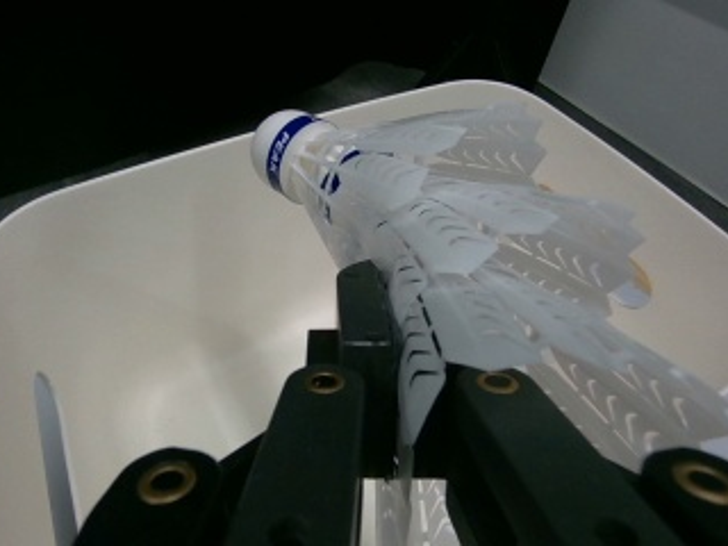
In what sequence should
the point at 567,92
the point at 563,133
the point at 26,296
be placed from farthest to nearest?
the point at 567,92 > the point at 563,133 > the point at 26,296

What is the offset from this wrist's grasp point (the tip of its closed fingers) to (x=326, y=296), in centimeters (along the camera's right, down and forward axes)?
(-2.8, 0.9, 21.1)

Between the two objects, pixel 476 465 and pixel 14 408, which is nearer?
pixel 476 465

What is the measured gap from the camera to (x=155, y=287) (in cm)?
24.5

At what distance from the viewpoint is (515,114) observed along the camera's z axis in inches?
5.99

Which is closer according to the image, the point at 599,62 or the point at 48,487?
the point at 48,487

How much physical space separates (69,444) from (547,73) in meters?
1.61

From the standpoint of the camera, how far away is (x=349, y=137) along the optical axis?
0.412ft

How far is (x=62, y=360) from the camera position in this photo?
207 mm

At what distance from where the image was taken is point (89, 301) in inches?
8.70

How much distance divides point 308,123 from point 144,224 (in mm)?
123

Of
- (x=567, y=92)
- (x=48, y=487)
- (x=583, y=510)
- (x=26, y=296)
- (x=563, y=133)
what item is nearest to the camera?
(x=583, y=510)

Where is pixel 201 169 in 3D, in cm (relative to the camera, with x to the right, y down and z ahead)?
(-7.2, -4.6, 21.6)

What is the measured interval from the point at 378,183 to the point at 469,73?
139.8cm

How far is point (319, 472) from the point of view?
0.174 feet

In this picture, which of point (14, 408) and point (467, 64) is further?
point (467, 64)

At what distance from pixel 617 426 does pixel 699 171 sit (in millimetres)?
1481

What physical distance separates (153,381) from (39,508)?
13.8cm

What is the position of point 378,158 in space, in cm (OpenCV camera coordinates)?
(0.3, -2.8, 12.0)

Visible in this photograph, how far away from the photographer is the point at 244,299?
0.29 metres

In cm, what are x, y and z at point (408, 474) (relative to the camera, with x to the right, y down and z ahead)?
(0.7, 3.0, 7.5)

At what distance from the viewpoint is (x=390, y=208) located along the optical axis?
0.356ft

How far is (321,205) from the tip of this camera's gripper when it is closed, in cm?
3.0

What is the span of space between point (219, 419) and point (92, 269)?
11.1 centimetres

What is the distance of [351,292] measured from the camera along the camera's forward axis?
0.295ft

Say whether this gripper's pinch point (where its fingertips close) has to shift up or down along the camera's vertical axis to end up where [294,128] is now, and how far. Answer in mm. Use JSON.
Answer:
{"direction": "up", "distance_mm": 45}

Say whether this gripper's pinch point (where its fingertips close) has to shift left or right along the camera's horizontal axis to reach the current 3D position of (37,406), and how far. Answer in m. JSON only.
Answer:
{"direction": "left", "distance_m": 0.120}
